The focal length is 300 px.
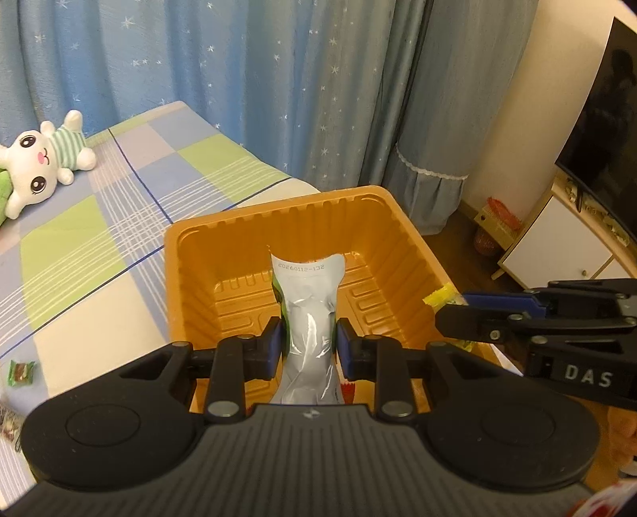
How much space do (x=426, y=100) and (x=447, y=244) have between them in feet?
2.42

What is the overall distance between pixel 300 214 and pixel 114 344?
217 mm

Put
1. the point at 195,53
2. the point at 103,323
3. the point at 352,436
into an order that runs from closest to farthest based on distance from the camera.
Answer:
the point at 352,436 → the point at 103,323 → the point at 195,53

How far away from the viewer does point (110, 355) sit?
219 millimetres

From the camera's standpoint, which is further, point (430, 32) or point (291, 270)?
point (430, 32)

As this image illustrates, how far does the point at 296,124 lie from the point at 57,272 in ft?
3.14

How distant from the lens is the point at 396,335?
0.26 metres

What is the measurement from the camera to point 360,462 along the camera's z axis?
43 millimetres

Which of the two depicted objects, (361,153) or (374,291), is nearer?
(374,291)

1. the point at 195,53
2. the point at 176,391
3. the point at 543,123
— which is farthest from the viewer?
the point at 543,123

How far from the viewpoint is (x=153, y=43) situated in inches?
17.96

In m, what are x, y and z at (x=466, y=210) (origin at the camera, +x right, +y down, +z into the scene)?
(0.820, -0.219, 1.406)

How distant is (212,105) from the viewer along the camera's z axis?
744 millimetres

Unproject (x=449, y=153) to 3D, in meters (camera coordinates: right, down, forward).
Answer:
(0.552, -0.394, 1.054)

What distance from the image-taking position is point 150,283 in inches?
10.75

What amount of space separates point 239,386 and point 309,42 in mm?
999

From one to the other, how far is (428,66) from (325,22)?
40.1 centimetres

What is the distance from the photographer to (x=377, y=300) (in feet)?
0.92

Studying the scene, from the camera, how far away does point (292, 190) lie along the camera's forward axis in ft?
1.23

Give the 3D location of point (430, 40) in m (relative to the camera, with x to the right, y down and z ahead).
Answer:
(0.426, -0.758, 0.802)

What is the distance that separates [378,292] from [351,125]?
1018mm

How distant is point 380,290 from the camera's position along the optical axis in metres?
0.29

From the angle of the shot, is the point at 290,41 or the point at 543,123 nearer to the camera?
the point at 290,41
